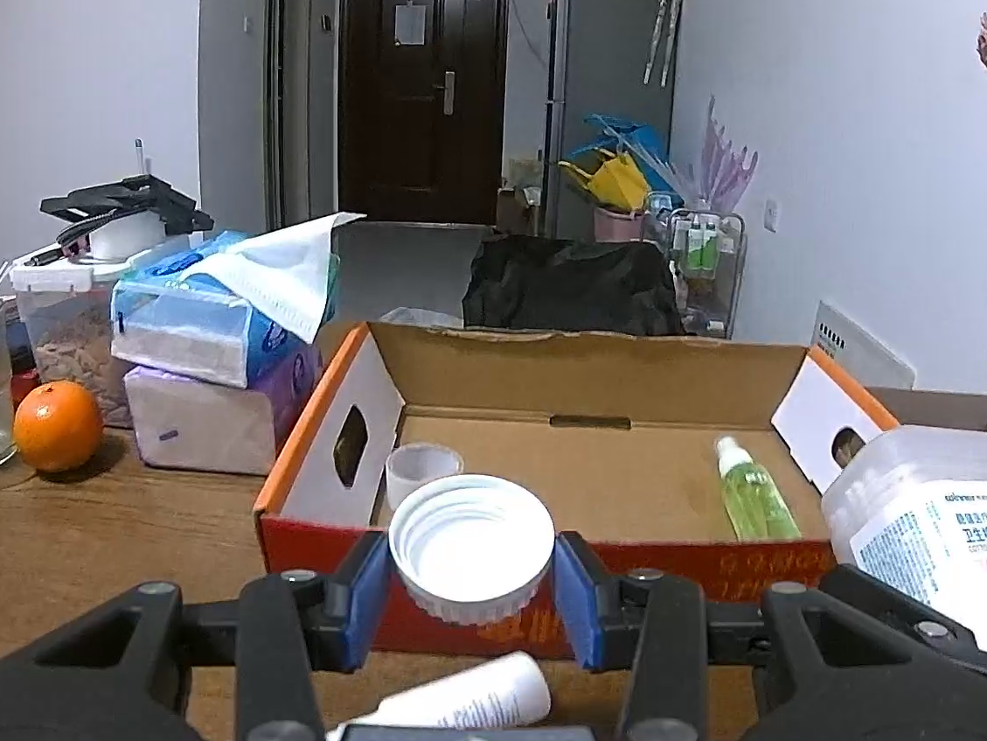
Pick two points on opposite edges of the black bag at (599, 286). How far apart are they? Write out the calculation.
True size ≈ 47.7 cm
Endpoints: (471, 280), (674, 290)
Size in pixels = √((674 − 471)² + (290 − 280)²) = 203 px
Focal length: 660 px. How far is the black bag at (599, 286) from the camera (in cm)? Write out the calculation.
Distance = focal length × true size ÷ size in pixels = 660 × 47.7 ÷ 203 = 155.1 cm
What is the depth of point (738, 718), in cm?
23.3
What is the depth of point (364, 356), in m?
0.419
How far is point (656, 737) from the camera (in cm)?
6.0
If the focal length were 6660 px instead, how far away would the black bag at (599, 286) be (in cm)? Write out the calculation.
Distance = focal length × true size ÷ size in pixels = 6660 × 47.7 ÷ 203 = 1564.9 cm
